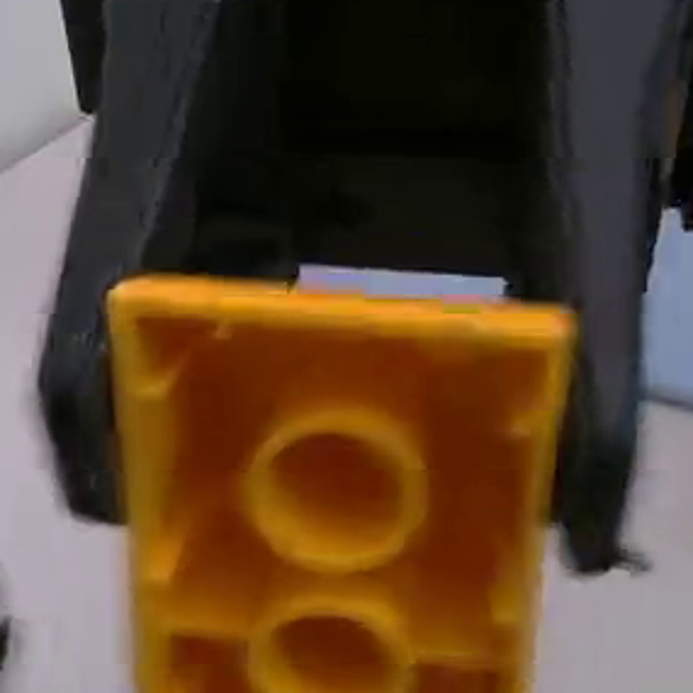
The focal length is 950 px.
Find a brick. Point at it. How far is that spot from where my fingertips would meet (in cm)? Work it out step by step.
Where the fingertips would meet: pixel (429, 589), depth ≈ 9.5 cm
Brick: pixel (331, 567), depth ≈ 7.0 cm
Ahead = object depth - fingertip depth = 7.0 - 9.5 = -2.5 cm
Right of the fingertips ≈ -0.7 cm
Down from the fingertips ≈ -1.1 cm
Distance = √(ahead² + right² + down²) = √((-2.5)² + (-0.7)² + (-1.1)²) = 2.8 cm
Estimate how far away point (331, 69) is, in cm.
13.0
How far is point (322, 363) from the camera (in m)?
0.066
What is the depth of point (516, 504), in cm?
6.8
